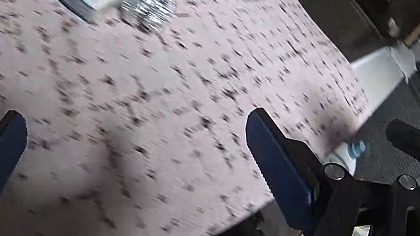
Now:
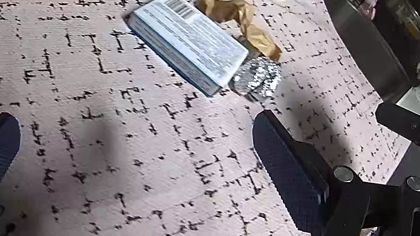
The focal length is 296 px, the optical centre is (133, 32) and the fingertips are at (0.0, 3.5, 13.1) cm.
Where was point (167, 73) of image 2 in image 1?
[49, 3]
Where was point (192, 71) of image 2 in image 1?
out of view
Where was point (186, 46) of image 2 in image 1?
out of view
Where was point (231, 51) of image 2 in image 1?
out of view
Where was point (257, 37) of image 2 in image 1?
out of view
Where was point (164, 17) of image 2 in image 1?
out of view
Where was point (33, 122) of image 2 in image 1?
out of view
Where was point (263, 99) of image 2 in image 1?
[156, 28]
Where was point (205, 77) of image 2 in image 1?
[81, 2]
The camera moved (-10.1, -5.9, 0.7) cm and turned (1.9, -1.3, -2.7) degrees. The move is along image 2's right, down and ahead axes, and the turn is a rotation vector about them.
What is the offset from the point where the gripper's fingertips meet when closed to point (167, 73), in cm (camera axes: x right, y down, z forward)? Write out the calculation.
Same point in image 1: (49, 3)
Lens distortion: small
Corrected for the turn = (49, 3) rotated by (-1.9, 1.3, 2.7) degrees = (58, 9)
Parallax in x = 58 - 167 = -109 px
Pixels from centre = 58 - 133 = -75 px
Depth = (focal length * move right - pixels from centre * move ahead) / parallax = (296 * (-10.1) - (-75) * 0.7) / (-109) = (-2989.6 - (-52.5)) / (-109) = -2937.1 / (-109) = 26.9 cm
Right of the camera = (x - centre x) * depth / focal length = (167 - 133) * 26.9 / 296 = 3.1 cm
Down from the camera = (y - centre y) * depth / focal length = (73 - 32) * 26.9 / 296 = 3.7 cm
Offset = (right, down, depth) - fingertips = (3.1, 3.7, 26.9) - (0.0, 3.5, 13.1) = (3.1, 0.2, 13.8) cm
Between the fingers? no
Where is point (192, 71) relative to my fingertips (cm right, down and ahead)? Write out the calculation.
Same point in image 1: out of view, so can't triangulate
Estimated depth: about 25.4 cm
Right of the camera = (x - centre x) * depth / focal length = (192 - 133) * 25.4 / 296 = 5.1 cm
Down from the camera = (y - centre y) * depth / focal length = (71 - 32) * 25.4 / 296 = 3.3 cm
Offset = (right, down, depth) - fingertips = (5.1, 3.3, 25.4) - (0.0, 3.5, 13.1) = (5.1, -0.2, 12.3) cm
Between the fingers? no
